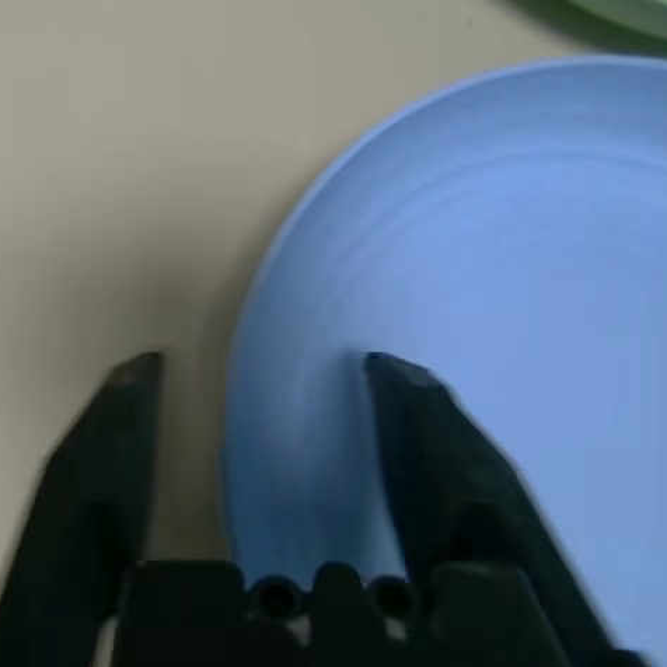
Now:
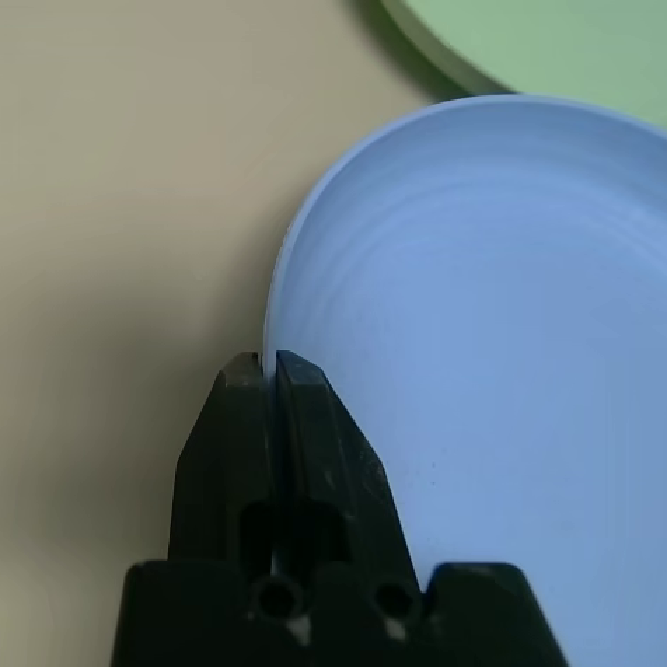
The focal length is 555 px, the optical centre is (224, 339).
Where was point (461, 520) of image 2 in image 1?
[524, 447]
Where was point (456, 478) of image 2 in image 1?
[519, 402]
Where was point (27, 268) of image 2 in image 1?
[48, 172]
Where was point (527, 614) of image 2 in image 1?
on the gripper
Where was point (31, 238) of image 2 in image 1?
[52, 140]
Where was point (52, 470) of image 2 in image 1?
[76, 386]
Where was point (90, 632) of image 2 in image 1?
hidden
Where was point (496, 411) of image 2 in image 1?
[567, 330]
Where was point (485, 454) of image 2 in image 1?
[553, 377]
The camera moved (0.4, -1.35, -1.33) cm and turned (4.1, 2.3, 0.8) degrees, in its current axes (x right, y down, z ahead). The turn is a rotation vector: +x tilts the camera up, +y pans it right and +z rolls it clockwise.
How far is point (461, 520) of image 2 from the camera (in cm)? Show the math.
Same point in image 1: (524, 447)
Lens distortion: small
With the camera's turn undone = (524, 447) rotated by (-4.1, -2.3, -0.8) degrees = (502, 482)
Shift in x = 502 − 461 = 41 px
Pixels from centre = 502 − 224 = 278 px
Depth = (focal length × move right − pixels from centre × move ahead) ÷ shift = (555 × 0.4 − 278 × (-1.33)) ÷ 41 = (222 − (-369.74)) ÷ 41 = 591.74 ÷ 41 = 14.4 cm
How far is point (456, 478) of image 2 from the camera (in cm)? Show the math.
Same point in image 1: (519, 402)
Lens distortion: small
With the camera's turn undone = (519, 402) rotated by (-4.1, -2.3, -0.8) degrees = (495, 437)
Shift in y = 437 − 478 = -41 px
Pixels from centre = 437 − 339 = 98 px
Depth = (focal length × move down − pixels from centre × move ahead) ÷ shift = (555 × (-1.35) − 98 × (-1.33)) ÷ (-41) = (-749.25 − (-130.34)) ÷ (-41) = -618.91 ÷ (-41) = 15.1 cm
